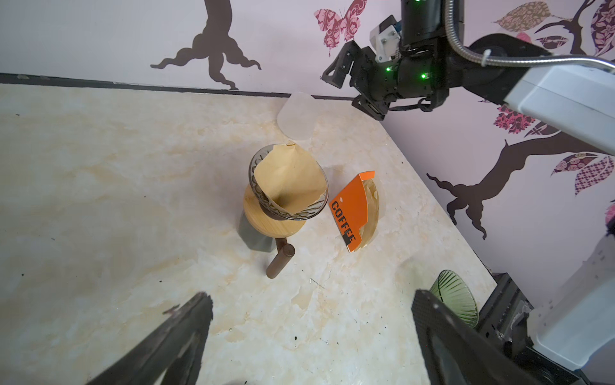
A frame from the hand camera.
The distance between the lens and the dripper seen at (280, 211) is 0.25m.
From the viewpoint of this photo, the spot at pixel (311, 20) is 0.58m away.
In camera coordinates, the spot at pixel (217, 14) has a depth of 0.47m.
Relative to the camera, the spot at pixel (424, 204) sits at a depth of 0.66m.
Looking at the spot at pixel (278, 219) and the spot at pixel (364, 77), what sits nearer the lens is the spot at pixel (278, 219).
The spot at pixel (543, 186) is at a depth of 0.55m.
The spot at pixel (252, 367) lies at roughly 0.29m from the camera.
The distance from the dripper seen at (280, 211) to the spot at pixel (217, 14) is 0.46m.
